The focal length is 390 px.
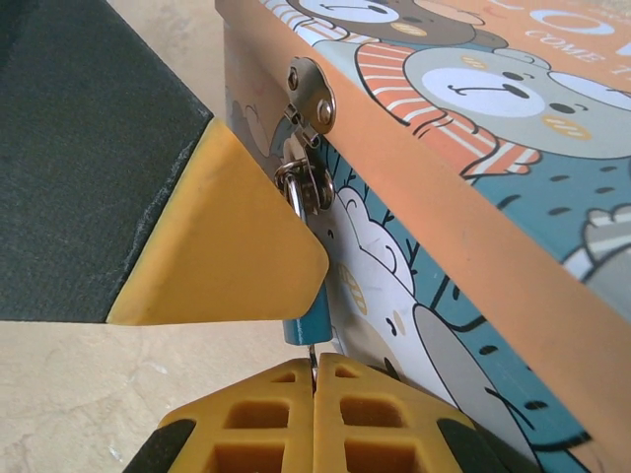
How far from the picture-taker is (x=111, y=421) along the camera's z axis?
21.4 centimetres

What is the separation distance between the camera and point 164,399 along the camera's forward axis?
0.208 metres

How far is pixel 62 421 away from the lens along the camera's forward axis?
0.227 metres

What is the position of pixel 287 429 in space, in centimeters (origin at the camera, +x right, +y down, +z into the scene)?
(-0.4, 3.1, 6.1)

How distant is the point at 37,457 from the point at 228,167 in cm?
25.8

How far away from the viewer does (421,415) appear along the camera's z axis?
65 millimetres

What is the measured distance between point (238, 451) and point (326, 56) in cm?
7.3

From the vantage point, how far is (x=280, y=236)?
0.235ft

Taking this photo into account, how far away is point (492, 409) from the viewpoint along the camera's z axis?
0.061 meters

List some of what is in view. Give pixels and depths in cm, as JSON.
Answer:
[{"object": "padlock", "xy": [311, 320], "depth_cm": 8.2}, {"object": "tin hasp", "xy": [311, 94], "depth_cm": 8.1}, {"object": "key", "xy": [314, 357], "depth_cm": 8.9}]

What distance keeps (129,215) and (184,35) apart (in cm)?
39.1

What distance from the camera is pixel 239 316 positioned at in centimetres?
7.1

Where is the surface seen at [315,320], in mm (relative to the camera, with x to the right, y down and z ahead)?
(0, 18, 82)

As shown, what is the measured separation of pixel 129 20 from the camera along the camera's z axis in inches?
17.76

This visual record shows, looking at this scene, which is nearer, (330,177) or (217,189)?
(217,189)

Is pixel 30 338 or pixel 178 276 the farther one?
pixel 30 338

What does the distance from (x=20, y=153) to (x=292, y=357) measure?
158 mm

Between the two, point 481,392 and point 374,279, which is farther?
point 374,279
